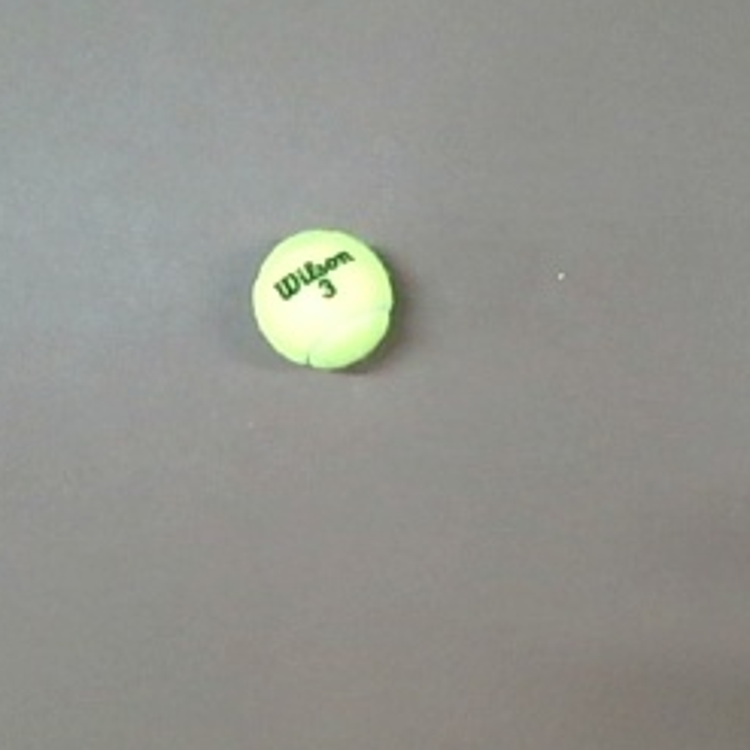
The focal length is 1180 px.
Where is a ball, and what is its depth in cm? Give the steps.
Position in the image: (323, 296)
Edge pixels: (253, 300), (393, 300)
Size in the image = 393 - 253 = 140 px
Real size ≈ 6.7 cm
Depth = focal length × real size / size in the image = 1180 × 6.7 / 140 = 56.5 cm
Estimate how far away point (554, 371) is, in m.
0.627
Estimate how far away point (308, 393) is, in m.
0.628
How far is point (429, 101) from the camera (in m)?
0.610
